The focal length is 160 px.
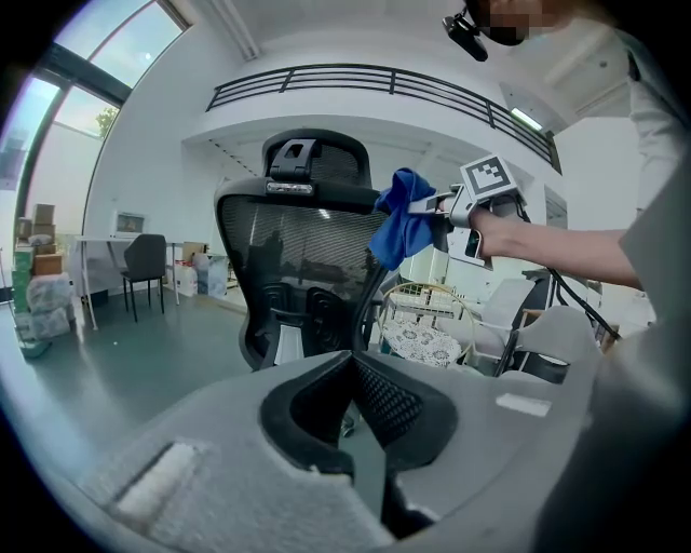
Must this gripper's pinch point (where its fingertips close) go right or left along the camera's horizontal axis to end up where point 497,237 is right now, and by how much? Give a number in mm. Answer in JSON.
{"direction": "right", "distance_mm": 205}

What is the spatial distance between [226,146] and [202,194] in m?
1.031

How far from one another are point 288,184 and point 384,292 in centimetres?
86.7

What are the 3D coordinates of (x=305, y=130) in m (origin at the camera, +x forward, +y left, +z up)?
(0.290, 0.095, 0.321)

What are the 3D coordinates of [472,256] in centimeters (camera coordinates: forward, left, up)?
(20.8, -18.6, 2.5)

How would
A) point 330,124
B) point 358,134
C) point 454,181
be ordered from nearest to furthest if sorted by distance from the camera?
1. point 330,124
2. point 358,134
3. point 454,181

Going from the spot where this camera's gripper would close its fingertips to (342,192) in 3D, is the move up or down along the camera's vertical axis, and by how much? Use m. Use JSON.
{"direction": "up", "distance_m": 0.216}

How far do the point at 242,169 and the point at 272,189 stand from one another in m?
4.286

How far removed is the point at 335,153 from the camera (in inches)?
13.20

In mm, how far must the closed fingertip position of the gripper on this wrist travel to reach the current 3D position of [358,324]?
438

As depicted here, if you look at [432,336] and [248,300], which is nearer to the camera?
[248,300]

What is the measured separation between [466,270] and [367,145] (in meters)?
6.775

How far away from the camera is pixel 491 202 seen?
7.27 inches

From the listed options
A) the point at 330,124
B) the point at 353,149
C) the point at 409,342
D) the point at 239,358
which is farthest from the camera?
the point at 330,124

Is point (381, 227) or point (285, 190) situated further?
point (381, 227)

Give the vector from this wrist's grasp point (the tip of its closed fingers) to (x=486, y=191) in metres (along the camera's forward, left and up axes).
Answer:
(0.055, -0.176, 0.162)

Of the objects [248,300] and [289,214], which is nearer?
[289,214]

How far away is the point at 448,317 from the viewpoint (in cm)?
149.7

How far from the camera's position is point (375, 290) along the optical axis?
45.5 centimetres

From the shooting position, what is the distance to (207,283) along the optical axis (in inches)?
92.58

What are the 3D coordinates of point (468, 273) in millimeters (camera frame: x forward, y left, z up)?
(6276, -5324, -10)

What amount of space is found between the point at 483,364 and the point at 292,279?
1.823 meters

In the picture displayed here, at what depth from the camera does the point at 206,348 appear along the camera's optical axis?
1064 millimetres

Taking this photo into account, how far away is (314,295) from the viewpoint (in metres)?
0.497

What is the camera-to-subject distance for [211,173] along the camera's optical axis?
2333 millimetres

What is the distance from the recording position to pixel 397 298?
1.669 m

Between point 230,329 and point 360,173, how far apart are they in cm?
186.3
